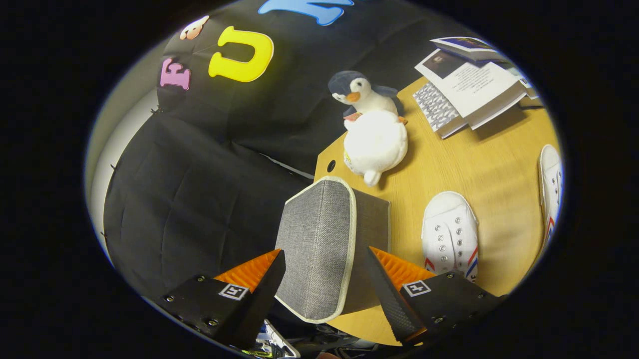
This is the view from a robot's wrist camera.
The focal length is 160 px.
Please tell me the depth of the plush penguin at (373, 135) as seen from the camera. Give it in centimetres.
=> 30.9cm.
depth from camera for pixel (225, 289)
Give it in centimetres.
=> 6.2cm.
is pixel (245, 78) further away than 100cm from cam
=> No.
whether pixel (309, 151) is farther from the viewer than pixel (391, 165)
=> Yes.
